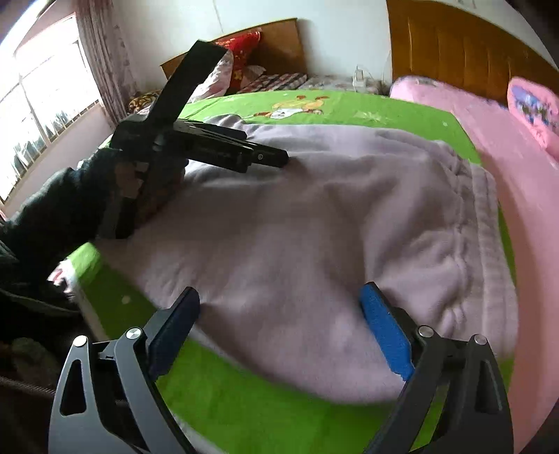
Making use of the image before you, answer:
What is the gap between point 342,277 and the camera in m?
0.123

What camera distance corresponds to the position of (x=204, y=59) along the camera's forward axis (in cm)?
11.9

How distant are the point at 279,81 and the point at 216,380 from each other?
145.2cm

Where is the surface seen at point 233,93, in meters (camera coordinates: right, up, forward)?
(-0.287, 0.832, 1.093)

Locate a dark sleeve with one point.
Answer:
(52, 209)

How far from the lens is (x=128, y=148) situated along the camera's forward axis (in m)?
0.130

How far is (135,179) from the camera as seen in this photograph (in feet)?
0.508

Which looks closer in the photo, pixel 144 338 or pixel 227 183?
pixel 144 338

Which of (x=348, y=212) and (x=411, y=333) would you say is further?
(x=348, y=212)

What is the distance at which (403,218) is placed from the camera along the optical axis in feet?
0.428

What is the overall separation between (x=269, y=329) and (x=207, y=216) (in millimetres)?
110

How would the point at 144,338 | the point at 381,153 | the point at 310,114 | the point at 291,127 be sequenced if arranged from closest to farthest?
the point at 144,338 < the point at 381,153 < the point at 291,127 < the point at 310,114

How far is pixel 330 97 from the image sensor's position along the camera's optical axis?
1.209 feet

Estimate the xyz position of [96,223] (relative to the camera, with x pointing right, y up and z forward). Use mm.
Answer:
(-191, 8, 163)

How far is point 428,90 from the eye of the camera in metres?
0.620

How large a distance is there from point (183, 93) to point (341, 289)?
180 millimetres

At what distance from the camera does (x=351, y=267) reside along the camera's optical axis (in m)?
0.127

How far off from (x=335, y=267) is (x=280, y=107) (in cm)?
35.2
